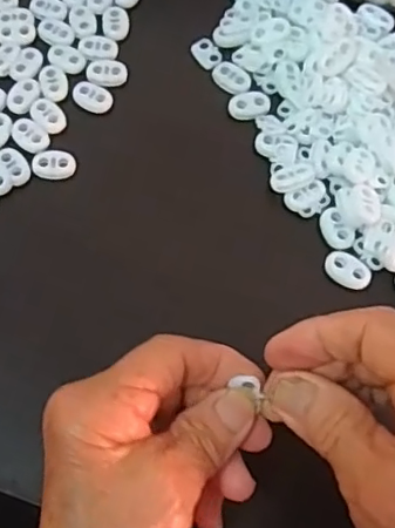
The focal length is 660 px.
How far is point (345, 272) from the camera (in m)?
0.324
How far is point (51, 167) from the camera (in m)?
0.347
